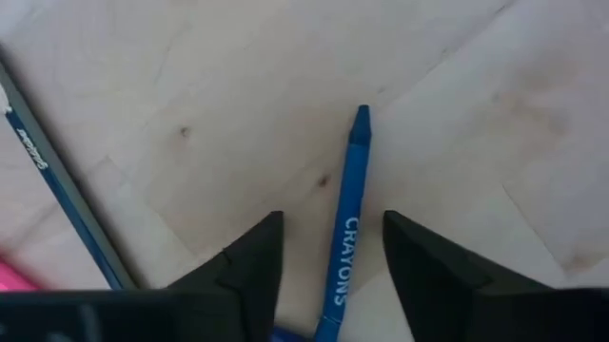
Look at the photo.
Of the blue pencil at (57,191) and the blue crayon at (354,180), the one closer to the gripper's fingertips is the blue crayon.
